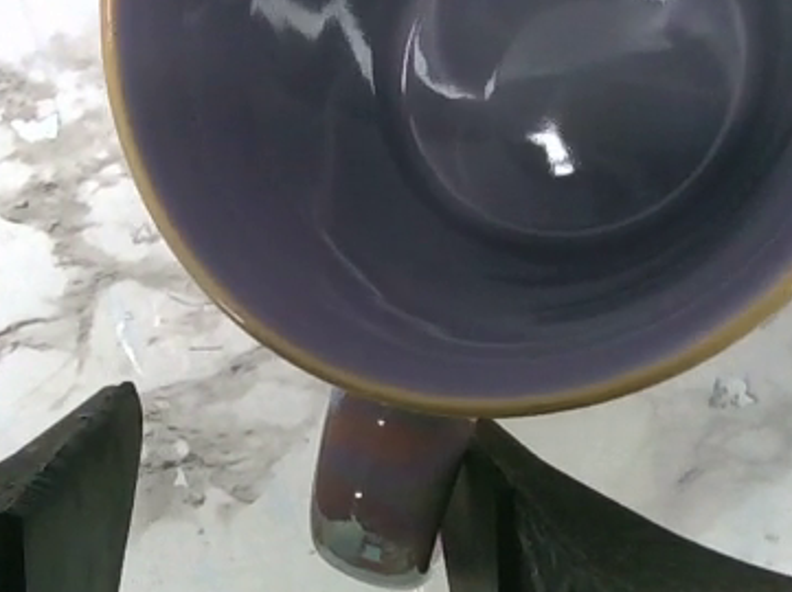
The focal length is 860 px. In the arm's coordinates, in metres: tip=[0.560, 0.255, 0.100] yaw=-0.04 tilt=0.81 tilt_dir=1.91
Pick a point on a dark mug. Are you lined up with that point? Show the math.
Dark mug: at (516, 75)
Going straight down, the gripper lands at: (401, 342)
Gap right in the picture: about 0.032 m
Gap up in the picture: about 0.062 m
Picture right, in the arm's axes = (cos(yaw), sin(yaw)) = (cos(-0.04), sin(-0.04)) = (0.999, -0.040)
Picture up, in the arm's axes = (-sin(yaw), cos(yaw)) = (0.040, 0.999)
Move = gap right * picture right + gap up * picture up = 0.032 * (0.999, -0.040) + 0.062 * (0.040, 0.999) = (0.034, 0.061) m
Target = tip + move = (0.560, 0.255) + (0.034, 0.061) = (0.594, 0.316) m
Distance to move = sqrt(0.034^2 + 0.061^2) = 0.070 m
Lined up (within 0.02 m)? 0.070 >= 0.02, so no
